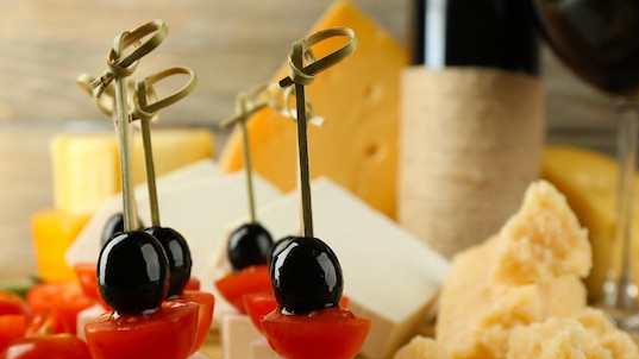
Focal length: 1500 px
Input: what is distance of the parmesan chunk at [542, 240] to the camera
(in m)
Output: 0.465 m
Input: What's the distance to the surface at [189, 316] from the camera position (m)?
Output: 0.385 m
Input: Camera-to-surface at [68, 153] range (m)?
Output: 0.662 m
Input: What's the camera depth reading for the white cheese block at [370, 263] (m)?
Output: 0.529 m
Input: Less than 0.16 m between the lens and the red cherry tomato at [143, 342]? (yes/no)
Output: No
